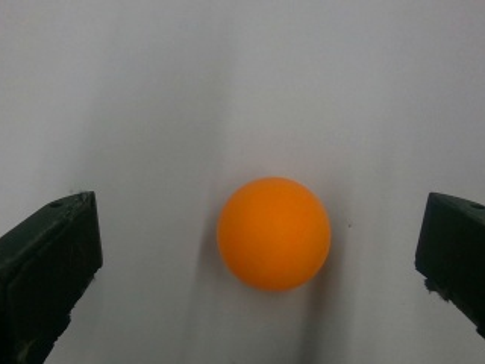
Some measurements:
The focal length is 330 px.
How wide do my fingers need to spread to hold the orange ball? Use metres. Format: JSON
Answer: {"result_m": 0.039}
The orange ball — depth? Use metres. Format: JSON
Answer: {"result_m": 0.106}
